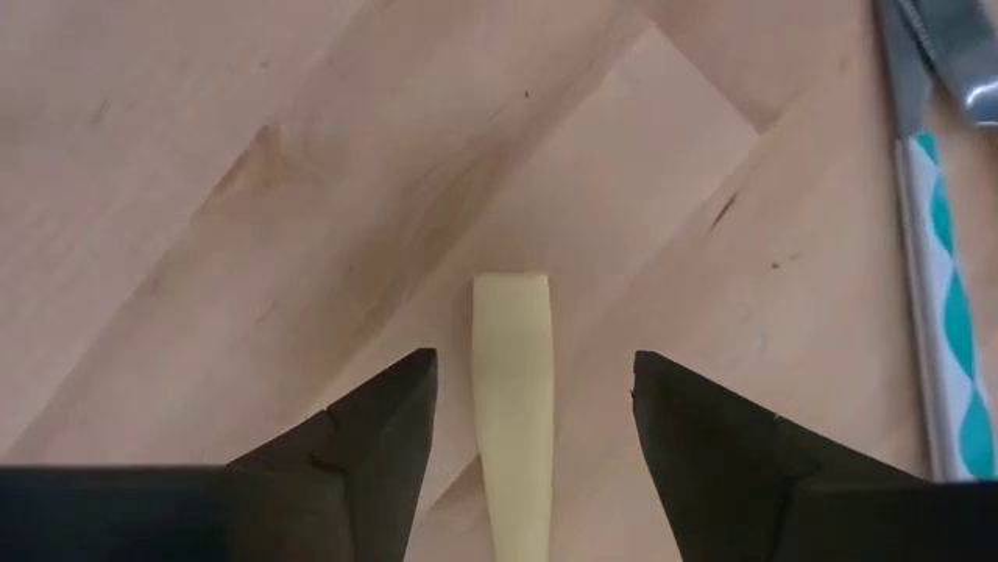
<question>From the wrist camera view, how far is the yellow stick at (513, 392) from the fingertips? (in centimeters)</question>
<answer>about 2.4 centimeters</answer>
